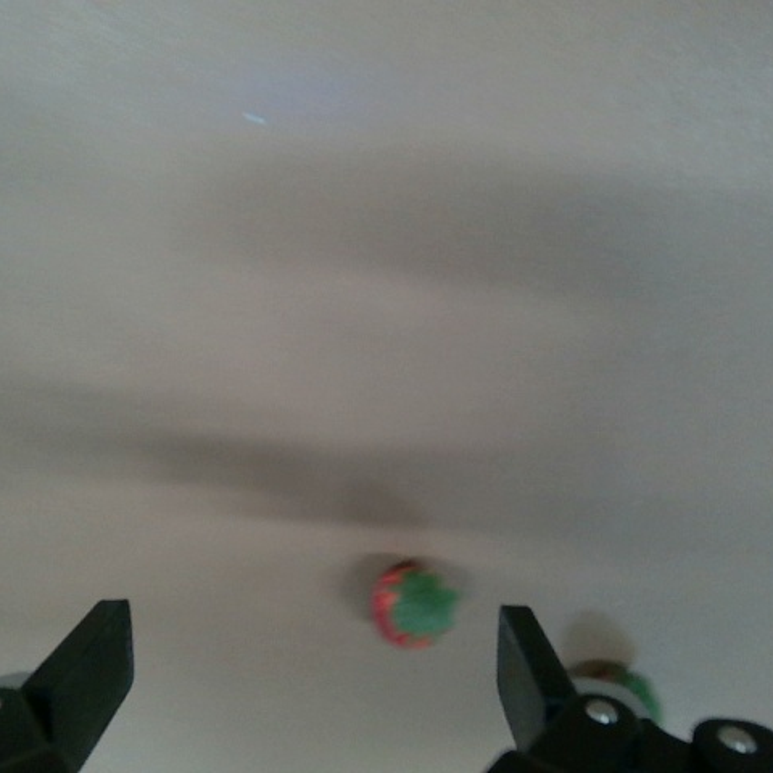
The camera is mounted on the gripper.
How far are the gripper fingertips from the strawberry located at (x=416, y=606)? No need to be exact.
8 centimetres

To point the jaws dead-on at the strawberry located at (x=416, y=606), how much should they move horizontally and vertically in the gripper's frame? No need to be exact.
right by 3 centimetres; down by 3 centimetres

